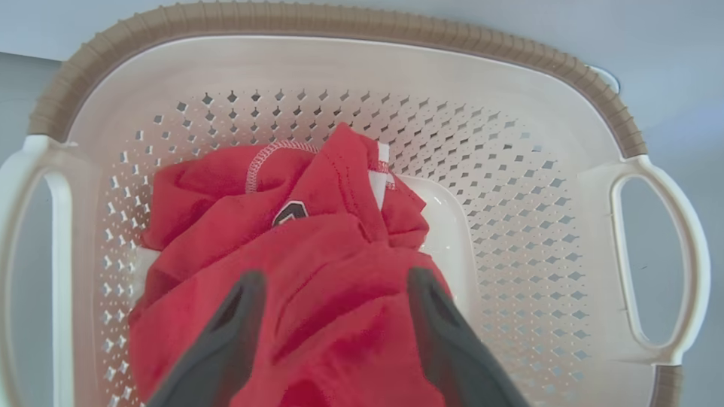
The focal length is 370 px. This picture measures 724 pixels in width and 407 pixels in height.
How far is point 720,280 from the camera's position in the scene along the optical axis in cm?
46.4

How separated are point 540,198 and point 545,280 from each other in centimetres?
4.8

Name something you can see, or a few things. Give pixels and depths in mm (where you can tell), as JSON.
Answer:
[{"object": "basket", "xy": [336, 16], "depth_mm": 154}, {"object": "clothes", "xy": [306, 205]}]

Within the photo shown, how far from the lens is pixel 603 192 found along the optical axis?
19.4 centimetres

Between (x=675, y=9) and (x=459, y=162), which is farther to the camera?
(x=459, y=162)

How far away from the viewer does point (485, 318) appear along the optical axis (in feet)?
0.828

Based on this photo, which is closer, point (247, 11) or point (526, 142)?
point (247, 11)

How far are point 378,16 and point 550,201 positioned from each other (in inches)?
5.56

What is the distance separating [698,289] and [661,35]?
0.115 meters

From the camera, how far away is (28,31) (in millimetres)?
172

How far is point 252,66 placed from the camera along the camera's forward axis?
16.8cm

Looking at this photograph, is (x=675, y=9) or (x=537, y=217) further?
(x=537, y=217)

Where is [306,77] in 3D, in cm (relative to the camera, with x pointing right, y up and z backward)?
(-2.7, 6.1, -17.9)

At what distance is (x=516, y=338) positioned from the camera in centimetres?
23.1

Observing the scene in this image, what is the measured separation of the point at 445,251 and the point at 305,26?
18.5 centimetres

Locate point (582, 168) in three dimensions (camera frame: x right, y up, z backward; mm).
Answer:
(117, 18, -201)

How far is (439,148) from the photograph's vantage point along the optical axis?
244 mm

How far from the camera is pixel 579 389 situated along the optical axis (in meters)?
0.193
